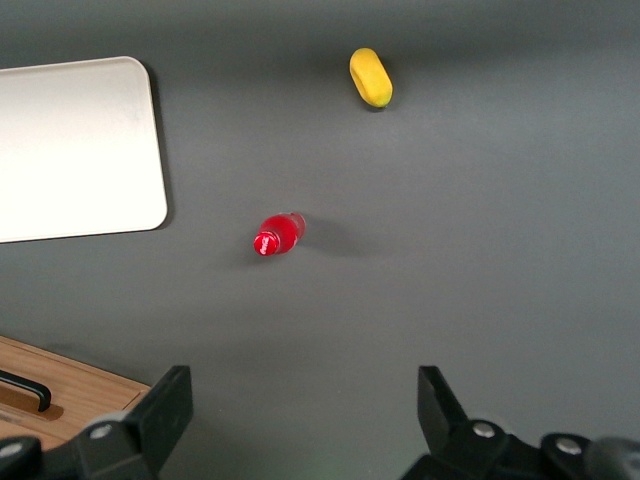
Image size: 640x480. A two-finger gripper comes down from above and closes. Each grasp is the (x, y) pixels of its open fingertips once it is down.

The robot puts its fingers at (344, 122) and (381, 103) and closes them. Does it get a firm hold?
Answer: No

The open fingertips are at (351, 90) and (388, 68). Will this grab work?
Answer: Yes

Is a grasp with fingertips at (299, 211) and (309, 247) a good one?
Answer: No

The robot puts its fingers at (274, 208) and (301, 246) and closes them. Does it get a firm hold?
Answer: No

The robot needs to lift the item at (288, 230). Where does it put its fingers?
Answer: [[261, 218], [291, 254]]

